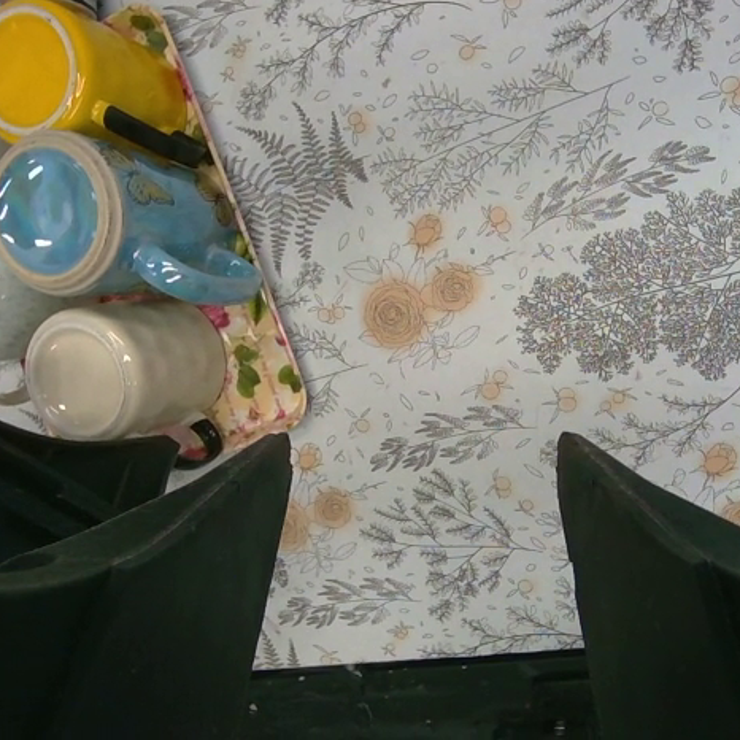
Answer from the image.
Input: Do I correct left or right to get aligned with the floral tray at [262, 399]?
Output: left
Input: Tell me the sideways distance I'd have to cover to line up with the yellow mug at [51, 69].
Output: left 8.1 inches
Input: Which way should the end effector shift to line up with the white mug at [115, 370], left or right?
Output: left
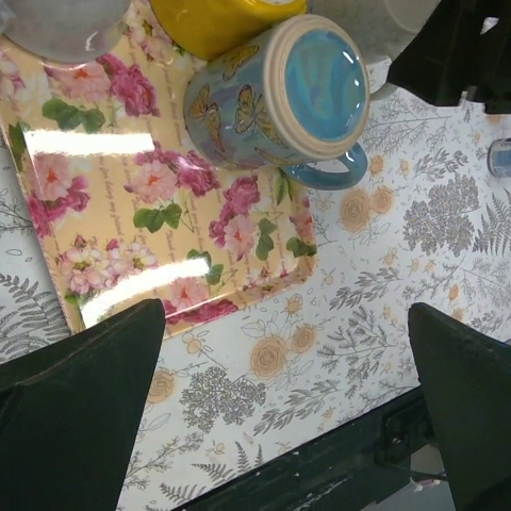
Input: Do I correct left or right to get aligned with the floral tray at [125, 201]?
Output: left
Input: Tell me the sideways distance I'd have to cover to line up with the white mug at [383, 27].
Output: right 2.9 inches
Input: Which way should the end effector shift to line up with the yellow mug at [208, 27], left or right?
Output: left
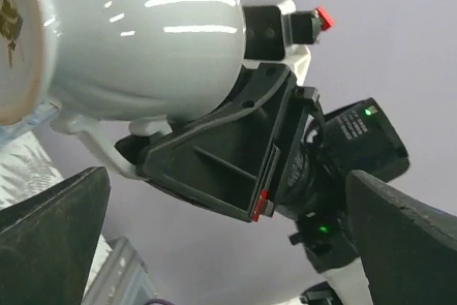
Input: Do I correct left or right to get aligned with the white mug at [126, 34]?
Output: left
